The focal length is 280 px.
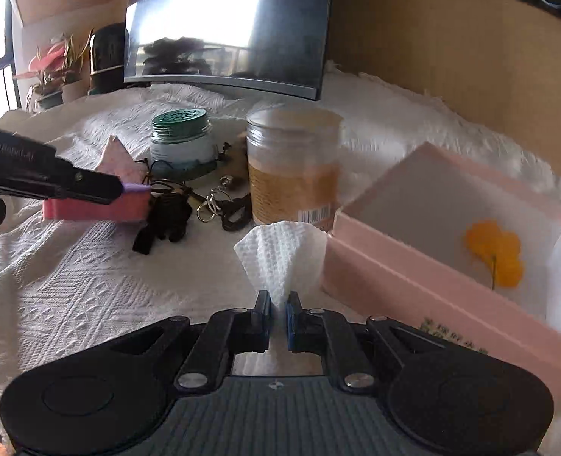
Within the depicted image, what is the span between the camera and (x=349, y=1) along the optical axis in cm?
35.1

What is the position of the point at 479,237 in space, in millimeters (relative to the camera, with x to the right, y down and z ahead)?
(183, 8, 215)

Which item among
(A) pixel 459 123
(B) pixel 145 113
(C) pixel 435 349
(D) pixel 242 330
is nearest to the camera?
(C) pixel 435 349

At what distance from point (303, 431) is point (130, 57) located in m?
0.951

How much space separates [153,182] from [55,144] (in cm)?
41.4

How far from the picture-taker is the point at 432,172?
0.283m

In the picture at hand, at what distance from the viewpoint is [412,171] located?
0.261 m

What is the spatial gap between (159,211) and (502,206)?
35.6 centimetres

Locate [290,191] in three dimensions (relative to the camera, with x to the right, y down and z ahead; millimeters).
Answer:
(8, -27, 210)

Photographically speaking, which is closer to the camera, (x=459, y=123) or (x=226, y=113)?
(x=459, y=123)

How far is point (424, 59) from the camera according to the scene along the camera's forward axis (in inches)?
12.79

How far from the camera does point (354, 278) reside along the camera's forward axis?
0.573 ft

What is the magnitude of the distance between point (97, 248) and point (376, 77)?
1.378ft

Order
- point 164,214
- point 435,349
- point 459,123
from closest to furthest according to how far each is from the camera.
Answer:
point 435,349
point 164,214
point 459,123

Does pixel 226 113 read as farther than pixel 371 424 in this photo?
Yes

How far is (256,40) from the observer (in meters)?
0.361

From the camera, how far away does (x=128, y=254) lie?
9.03 inches

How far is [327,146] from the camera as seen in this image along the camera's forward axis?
19.6 cm

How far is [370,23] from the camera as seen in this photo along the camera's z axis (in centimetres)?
35.2

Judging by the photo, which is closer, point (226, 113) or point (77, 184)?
point (77, 184)

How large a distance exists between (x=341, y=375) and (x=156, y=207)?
24.1 centimetres

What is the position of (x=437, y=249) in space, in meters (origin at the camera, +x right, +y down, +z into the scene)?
(0.148, 0.020, 0.239)

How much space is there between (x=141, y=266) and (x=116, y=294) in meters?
0.035
